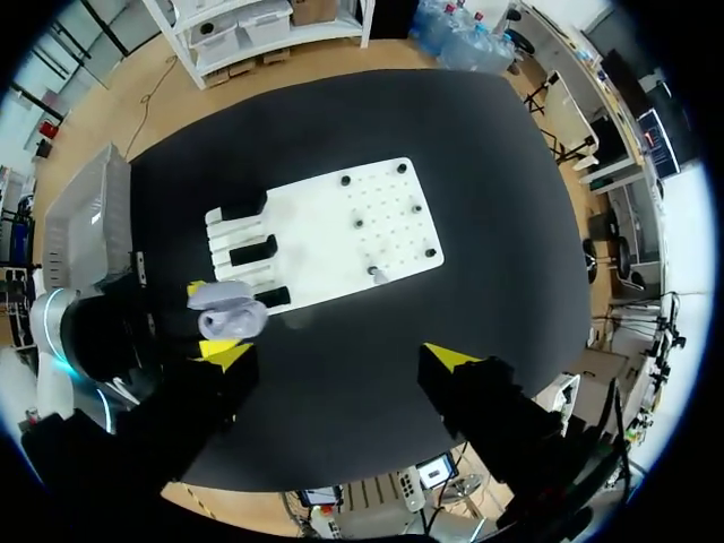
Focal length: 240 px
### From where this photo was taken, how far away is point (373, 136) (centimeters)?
31.3

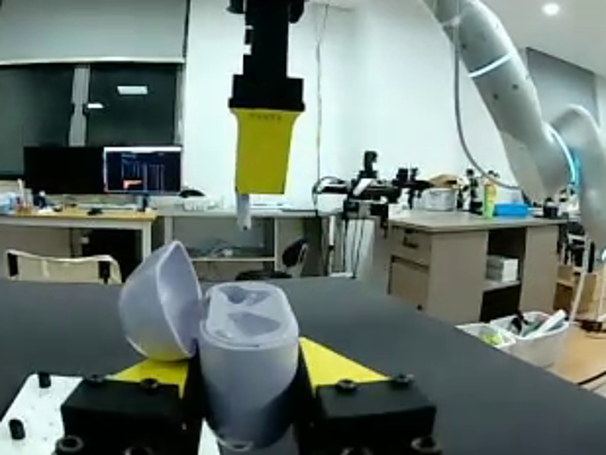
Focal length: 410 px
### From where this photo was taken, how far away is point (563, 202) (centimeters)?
232.1

